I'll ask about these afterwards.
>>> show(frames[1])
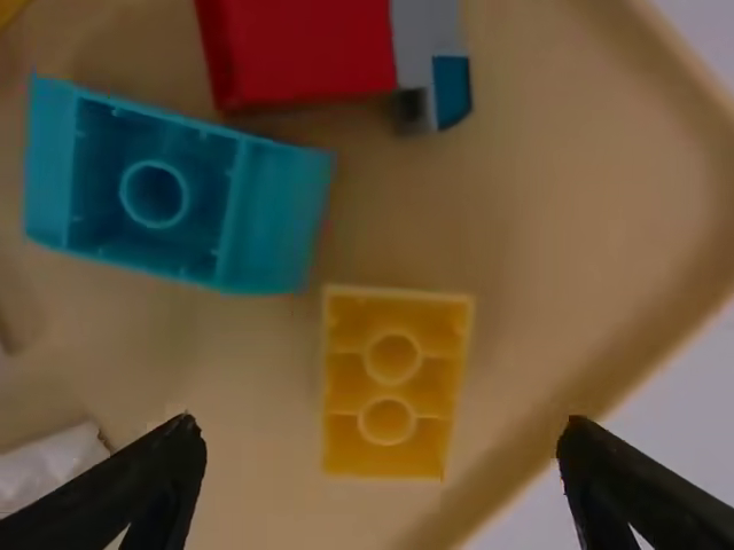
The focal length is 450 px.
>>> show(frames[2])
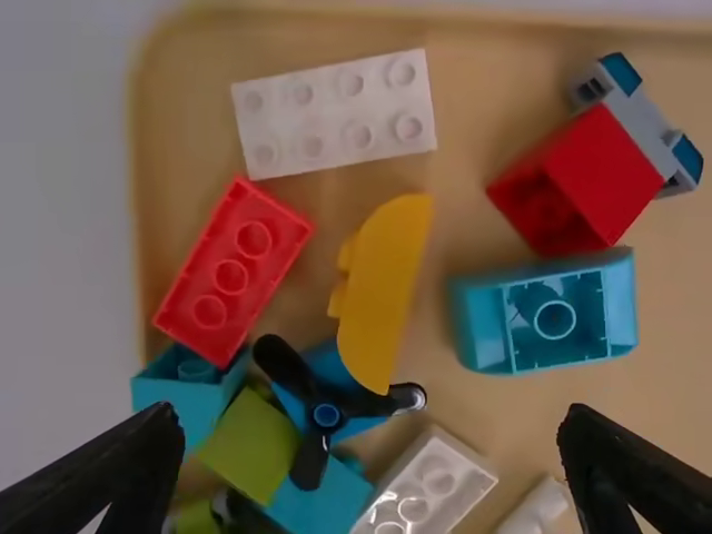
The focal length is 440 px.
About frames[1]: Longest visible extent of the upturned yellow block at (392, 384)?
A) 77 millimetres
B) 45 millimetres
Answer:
B
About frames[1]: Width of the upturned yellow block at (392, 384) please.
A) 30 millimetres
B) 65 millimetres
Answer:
A
